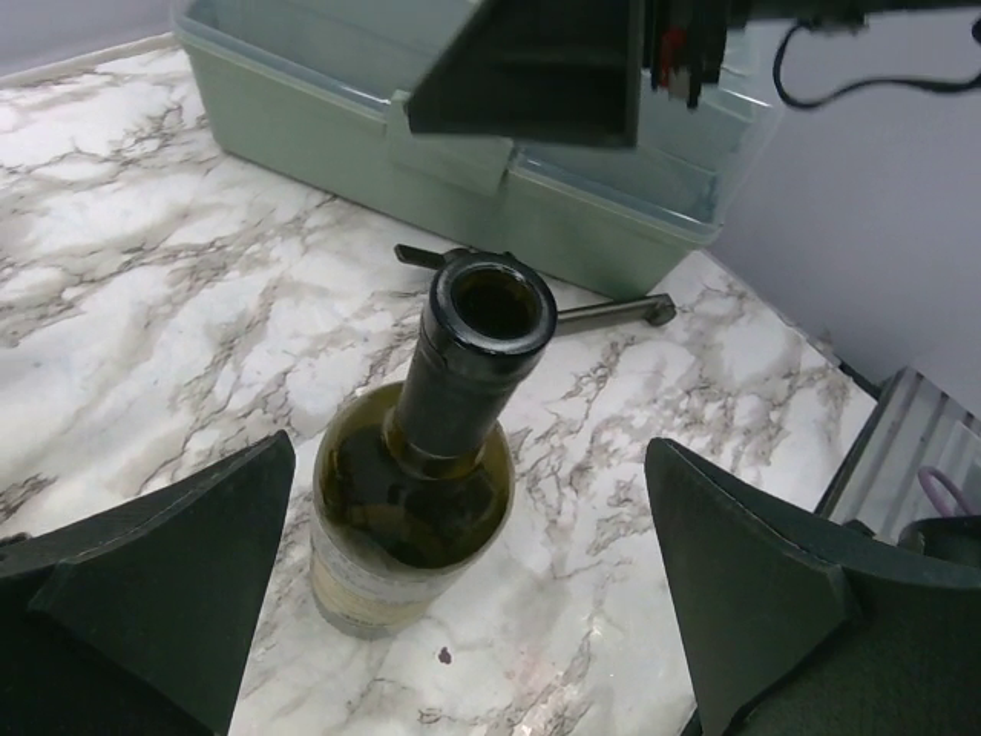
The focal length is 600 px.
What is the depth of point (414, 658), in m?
0.359
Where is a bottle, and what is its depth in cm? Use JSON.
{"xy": [414, 476], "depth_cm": 19.1}
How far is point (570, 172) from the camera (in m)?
0.437
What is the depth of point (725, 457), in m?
0.495
